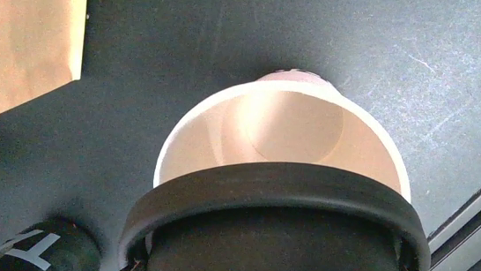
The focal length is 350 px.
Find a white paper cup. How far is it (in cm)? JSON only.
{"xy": [289, 116], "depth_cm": 21.5}
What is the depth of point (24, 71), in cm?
16.6
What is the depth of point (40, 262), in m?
0.223
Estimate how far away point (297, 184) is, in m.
0.069
